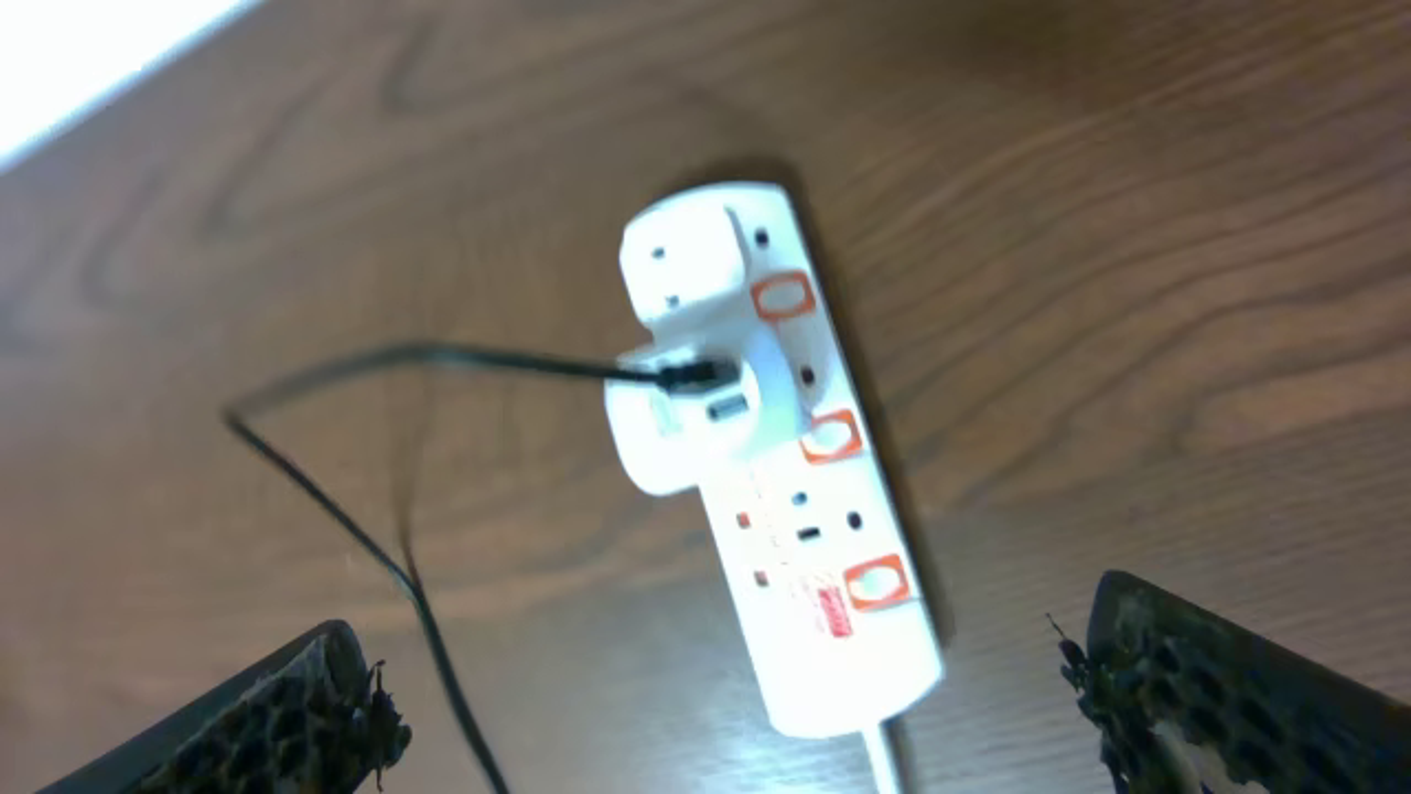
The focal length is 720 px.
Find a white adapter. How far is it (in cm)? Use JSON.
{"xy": [761, 440], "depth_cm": 24.0}
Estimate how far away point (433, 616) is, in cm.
34.3
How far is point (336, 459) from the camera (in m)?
0.363
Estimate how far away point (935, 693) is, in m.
0.269
